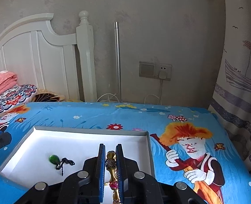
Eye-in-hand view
Q: Camera distance of the spot at (176, 97) (centimeters)?
A: 75.0
Q: Give me the range from the camera to the blue cartoon-print sheet at (195, 157). Give it in centimeters.
A: 26.0
Q: Tell me how far into the scene the spot at (216, 63) sits, measured from the camera. Give it in centimeters.
A: 60.2
Q: Estimate the camera's range to the spot at (222, 138). Give it in centimeters.
A: 31.2
Q: What's the distance to the spot at (159, 149) from the camera position (centimeters)?
A: 28.6
Q: is the spot at (65, 77) further away than 100 centimetres from cam
Reply YES or NO.
A: NO
Q: Checking: how far is the spot at (2, 176) from my camera right now (centimeters)?
A: 14.4
Q: Compute the depth of the spot at (47, 19) in camera coordinates. Give it in centimeters.
A: 69.3
